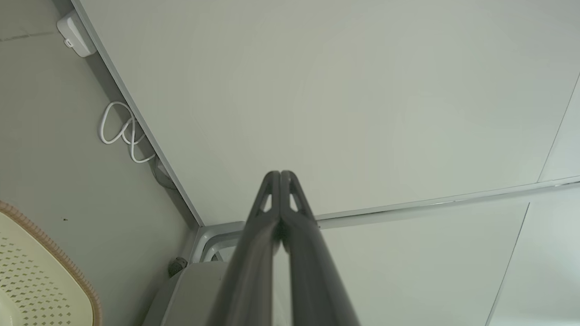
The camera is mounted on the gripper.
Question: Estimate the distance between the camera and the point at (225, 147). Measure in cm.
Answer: 74.5

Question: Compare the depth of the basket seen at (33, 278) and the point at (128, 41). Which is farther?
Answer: point at (128, 41)

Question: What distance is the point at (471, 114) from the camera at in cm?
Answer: 67.8

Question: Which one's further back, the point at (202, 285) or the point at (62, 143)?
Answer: point at (202, 285)

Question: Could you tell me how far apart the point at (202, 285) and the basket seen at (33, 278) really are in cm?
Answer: 38.8

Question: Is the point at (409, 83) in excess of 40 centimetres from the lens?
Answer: yes

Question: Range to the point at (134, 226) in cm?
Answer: 70.1

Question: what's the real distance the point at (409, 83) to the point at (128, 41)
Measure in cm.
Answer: 70.1

